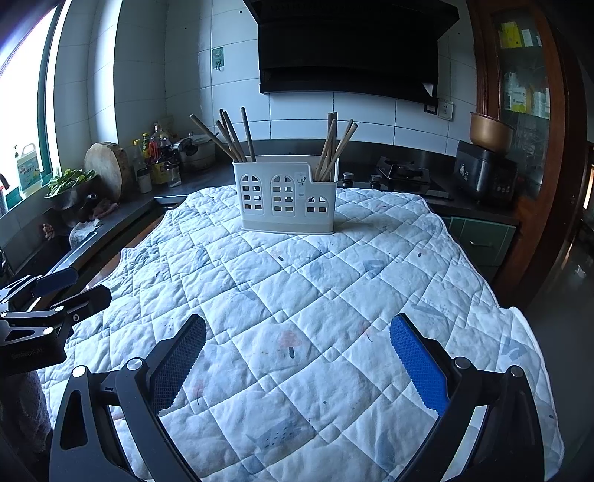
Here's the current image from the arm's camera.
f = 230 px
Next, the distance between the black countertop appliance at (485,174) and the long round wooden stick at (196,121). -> approximately 98.4 centimeters
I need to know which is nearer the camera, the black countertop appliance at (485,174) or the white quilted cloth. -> the white quilted cloth
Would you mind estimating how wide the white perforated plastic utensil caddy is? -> approximately 18.6 centimeters
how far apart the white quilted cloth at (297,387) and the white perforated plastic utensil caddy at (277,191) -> approximately 32.5 centimeters
